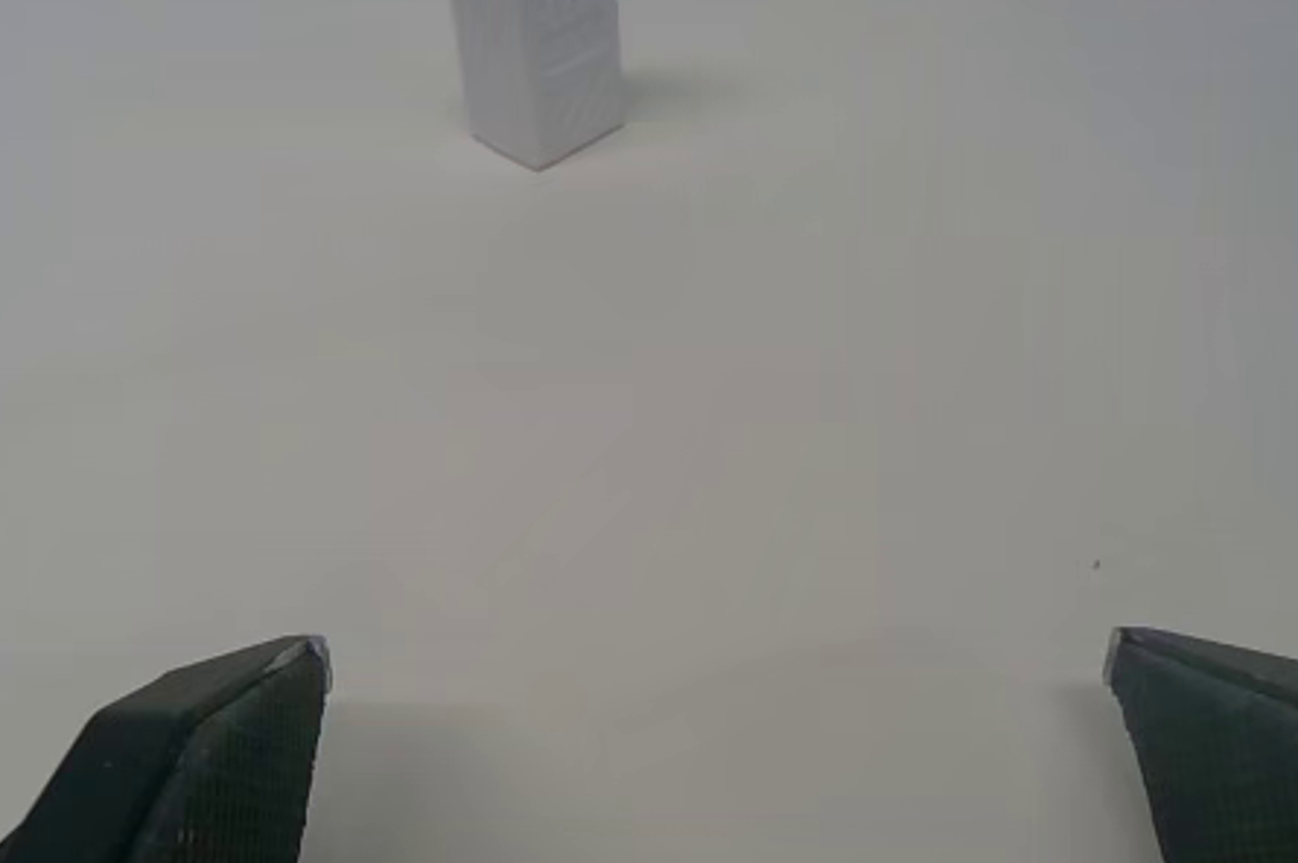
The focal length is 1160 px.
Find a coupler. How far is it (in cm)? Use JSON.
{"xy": [535, 27], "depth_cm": 15.5}
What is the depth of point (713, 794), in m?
0.101
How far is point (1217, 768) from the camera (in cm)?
8.2
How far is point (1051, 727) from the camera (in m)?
0.104
